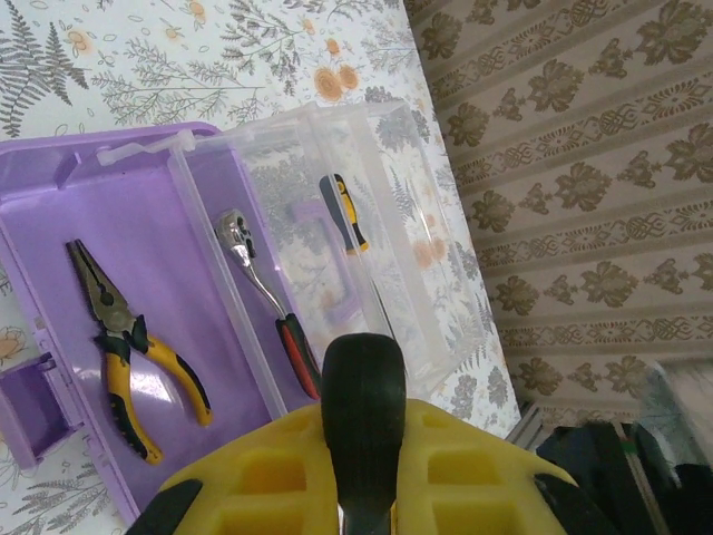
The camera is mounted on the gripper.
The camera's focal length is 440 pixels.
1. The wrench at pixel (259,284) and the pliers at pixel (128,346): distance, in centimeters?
10.3 cm
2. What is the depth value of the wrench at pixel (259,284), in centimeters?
29.7 cm
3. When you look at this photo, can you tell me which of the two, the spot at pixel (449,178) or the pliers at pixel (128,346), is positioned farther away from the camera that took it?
the spot at pixel (449,178)
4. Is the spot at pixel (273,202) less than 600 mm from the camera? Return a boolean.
true
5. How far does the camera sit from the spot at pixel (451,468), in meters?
0.072 m
